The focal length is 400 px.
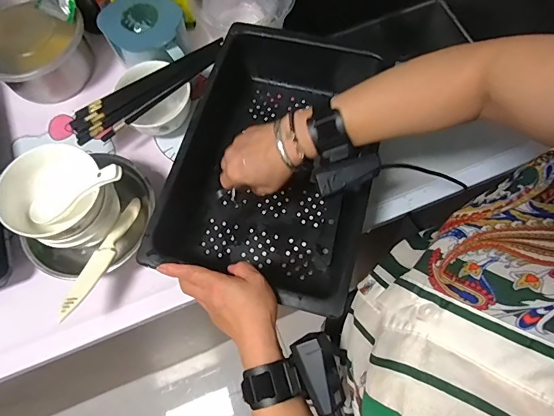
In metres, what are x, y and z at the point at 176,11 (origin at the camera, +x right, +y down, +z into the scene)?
(-0.150, -0.291, 0.601)

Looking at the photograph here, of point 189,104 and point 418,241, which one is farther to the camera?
point 189,104

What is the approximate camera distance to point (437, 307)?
0.764 ft

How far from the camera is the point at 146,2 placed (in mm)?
613

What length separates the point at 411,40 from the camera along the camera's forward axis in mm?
932

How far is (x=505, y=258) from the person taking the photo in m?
0.219

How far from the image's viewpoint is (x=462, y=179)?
590 mm

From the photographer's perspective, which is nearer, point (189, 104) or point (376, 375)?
point (376, 375)

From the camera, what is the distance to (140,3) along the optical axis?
2.002 ft

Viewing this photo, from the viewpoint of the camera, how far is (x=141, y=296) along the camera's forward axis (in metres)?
0.531

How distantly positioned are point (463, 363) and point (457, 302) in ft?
0.105

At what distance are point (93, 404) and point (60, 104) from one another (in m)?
0.960

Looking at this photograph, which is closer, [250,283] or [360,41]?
[250,283]

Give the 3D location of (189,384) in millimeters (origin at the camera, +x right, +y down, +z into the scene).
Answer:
(-265, 537, 1228)

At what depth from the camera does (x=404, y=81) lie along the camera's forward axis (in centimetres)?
37.9

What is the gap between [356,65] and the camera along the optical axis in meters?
0.611

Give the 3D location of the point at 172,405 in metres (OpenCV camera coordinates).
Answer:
(-0.314, 0.591, 1.213)

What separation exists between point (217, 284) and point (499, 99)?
12.20 inches

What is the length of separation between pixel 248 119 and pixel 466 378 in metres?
0.501

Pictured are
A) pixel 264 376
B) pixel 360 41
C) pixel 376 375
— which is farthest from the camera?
pixel 360 41

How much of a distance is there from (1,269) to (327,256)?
416mm

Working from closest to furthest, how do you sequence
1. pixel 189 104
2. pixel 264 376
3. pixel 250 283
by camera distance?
pixel 264 376
pixel 250 283
pixel 189 104

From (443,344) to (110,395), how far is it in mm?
1263
